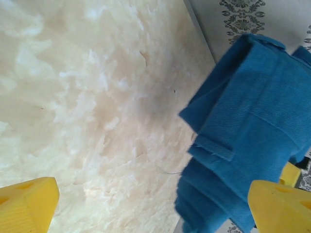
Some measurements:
tool tip to the pants at (248, 122) along axis (cm): 13.2
sideways alignment to the pants at (248, 122) (cm): 11.2 to the right
